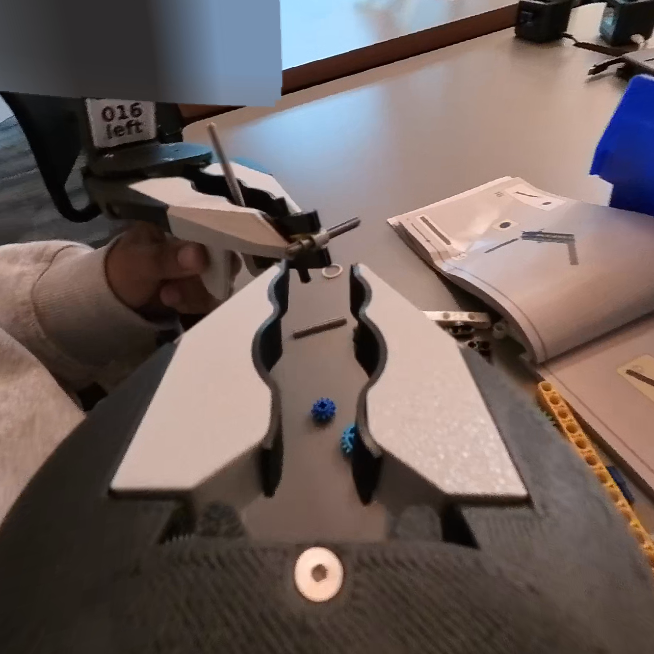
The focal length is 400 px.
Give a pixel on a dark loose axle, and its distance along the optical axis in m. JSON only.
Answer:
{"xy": [319, 327], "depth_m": 0.279}

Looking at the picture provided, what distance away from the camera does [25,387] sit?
227mm

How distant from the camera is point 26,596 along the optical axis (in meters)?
0.05

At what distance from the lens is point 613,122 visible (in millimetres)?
262

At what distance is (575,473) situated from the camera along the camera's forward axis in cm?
6.9

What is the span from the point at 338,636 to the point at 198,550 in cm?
2.0

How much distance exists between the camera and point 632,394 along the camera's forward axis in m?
0.21

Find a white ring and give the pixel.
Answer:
(331, 271)

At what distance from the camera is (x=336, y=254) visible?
0.33 meters

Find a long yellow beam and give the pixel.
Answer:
(613, 492)

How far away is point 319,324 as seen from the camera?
0.28 metres

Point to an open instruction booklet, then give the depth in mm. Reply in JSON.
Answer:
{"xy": [564, 263], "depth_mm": 246}

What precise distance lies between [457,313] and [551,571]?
21.6 cm

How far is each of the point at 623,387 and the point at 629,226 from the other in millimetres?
113

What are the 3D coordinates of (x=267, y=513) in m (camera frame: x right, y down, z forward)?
(-0.031, 0.094, 0.207)

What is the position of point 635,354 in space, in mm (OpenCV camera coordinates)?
(172, 14, 224)

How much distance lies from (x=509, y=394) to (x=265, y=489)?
5.3 cm

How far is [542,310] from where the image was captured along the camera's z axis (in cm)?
22.7
